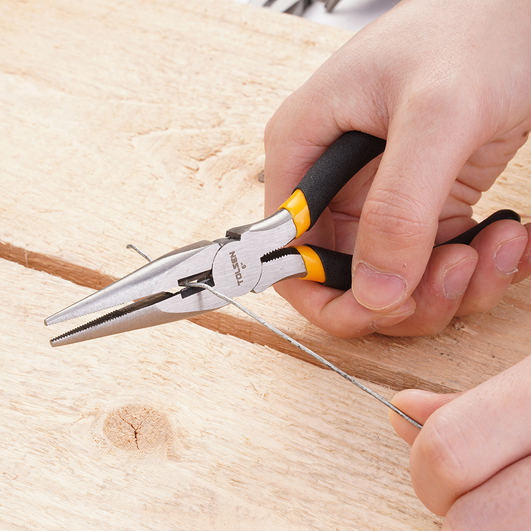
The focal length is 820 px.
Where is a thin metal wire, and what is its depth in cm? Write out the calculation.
Position in the image: (306, 350)
Edge pixels: (190, 282), (421, 425)
Apparent size = sqrt((421 - 190)**2 + (425 - 282)**2) = 272 px
Physical size ~ 9.0 cm
Distance from the camera = focal length * physical size / apparent size = 820 * 9.0 / 272 = 27.1 cm
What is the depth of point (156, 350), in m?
0.32
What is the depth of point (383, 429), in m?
0.30
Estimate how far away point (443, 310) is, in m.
0.32
